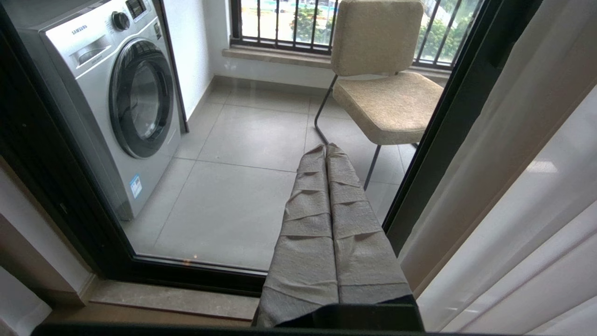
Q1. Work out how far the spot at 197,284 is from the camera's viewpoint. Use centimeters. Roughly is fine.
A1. 112 cm

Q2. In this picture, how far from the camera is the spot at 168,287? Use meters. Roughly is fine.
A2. 1.11 m

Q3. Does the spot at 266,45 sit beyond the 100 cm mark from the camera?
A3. Yes

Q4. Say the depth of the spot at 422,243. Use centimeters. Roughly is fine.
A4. 58 cm

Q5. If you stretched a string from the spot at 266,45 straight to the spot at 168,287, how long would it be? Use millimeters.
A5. 1518 mm

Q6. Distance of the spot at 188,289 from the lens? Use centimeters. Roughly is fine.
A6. 111 cm

